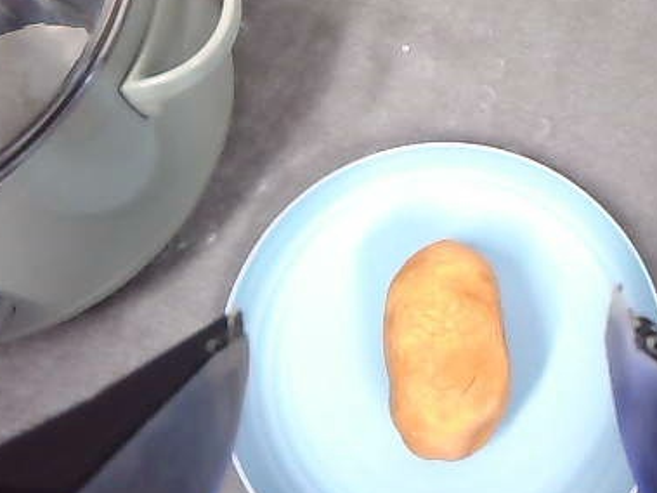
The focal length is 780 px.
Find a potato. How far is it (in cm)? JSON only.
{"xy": [435, 316], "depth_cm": 31.6}
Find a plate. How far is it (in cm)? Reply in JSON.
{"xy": [323, 460], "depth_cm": 8.3}
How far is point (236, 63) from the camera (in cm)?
43.7
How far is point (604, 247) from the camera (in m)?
0.369
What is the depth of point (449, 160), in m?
0.382
